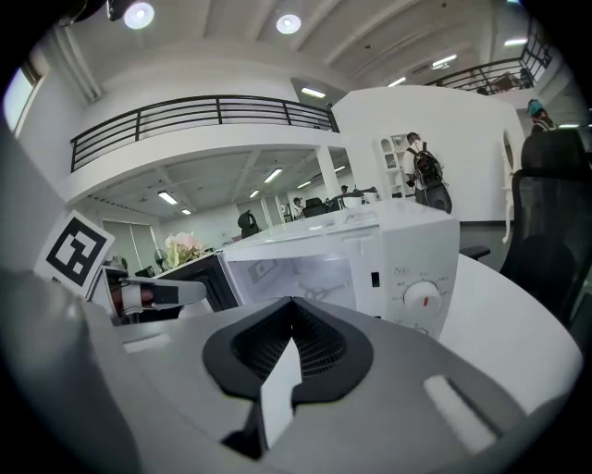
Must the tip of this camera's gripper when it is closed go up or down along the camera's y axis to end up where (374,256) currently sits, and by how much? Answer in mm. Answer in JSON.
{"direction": "up", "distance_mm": 27}

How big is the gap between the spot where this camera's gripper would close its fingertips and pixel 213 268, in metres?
0.24

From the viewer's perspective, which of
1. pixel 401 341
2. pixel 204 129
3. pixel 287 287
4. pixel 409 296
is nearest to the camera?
pixel 401 341

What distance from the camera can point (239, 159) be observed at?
8.559 ft

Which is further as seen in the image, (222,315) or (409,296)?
(409,296)

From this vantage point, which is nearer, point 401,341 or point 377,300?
point 401,341

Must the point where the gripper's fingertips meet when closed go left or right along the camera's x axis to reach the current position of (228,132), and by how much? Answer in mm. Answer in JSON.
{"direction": "left", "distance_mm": 1084}

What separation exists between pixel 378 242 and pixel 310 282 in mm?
343

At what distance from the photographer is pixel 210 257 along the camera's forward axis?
0.27 meters

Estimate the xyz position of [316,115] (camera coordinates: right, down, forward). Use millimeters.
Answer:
(525, -3038, 2939)

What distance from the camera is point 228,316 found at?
0.07m

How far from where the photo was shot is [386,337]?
2.07 inches

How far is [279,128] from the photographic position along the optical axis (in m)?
2.27

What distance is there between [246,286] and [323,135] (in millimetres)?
3505

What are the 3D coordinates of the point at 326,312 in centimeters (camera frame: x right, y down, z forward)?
(2.0, 5.0, 8.1)

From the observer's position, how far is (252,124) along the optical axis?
2.02 m

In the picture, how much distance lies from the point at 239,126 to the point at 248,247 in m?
2.63

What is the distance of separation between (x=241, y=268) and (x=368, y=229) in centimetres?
30.6

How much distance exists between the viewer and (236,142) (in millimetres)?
1946

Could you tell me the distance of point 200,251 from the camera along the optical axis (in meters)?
0.42

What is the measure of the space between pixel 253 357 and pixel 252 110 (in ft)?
10.70

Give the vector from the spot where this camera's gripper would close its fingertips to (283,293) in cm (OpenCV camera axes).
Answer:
(-3.5, 14.3, 33.1)

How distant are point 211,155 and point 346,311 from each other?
2.82m

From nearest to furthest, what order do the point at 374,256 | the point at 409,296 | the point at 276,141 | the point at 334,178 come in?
the point at 409,296, the point at 374,256, the point at 276,141, the point at 334,178

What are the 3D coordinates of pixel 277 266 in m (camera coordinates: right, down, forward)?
(-0.064, 0.113, 0.483)

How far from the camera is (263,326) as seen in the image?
0.234ft

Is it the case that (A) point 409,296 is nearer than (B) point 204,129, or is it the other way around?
(A) point 409,296
